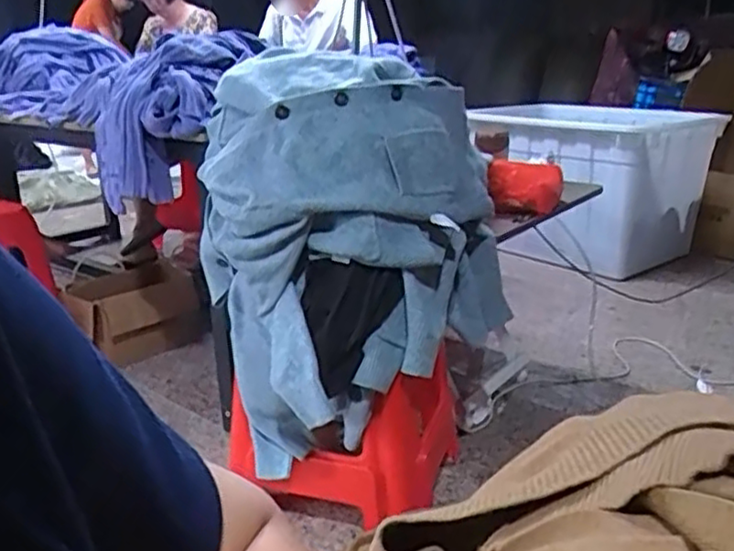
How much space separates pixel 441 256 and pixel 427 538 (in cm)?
62.3

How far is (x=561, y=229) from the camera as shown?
173.3cm

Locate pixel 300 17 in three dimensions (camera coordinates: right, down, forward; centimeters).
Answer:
(-20.2, -78.5, 211.7)

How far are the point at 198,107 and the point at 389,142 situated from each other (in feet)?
1.410

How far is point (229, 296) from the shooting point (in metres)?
1.178

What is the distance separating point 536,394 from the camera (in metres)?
1.717

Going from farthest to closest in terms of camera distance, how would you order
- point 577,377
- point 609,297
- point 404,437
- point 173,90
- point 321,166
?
1. point 609,297
2. point 577,377
3. point 173,90
4. point 404,437
5. point 321,166

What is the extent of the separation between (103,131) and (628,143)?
1.456 m

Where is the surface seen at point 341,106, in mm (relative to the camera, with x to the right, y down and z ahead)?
(-39, -262, 1079)

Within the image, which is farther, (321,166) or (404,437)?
(404,437)

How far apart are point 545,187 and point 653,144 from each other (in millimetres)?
835

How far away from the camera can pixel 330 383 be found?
1141 mm

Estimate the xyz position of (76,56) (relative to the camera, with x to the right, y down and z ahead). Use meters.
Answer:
(-0.812, -0.613, 1.943)

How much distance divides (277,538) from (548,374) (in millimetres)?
1555

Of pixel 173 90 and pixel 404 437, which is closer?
pixel 404 437

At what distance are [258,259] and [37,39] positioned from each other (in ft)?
4.323

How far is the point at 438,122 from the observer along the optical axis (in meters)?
1.078

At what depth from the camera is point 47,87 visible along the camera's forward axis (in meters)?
1.891

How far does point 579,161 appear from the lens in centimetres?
215.7

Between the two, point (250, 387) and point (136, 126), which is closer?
point (250, 387)

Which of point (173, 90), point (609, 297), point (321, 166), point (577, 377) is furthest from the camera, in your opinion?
point (609, 297)

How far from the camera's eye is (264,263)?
3.476ft

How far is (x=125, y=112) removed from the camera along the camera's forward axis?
54.26 inches
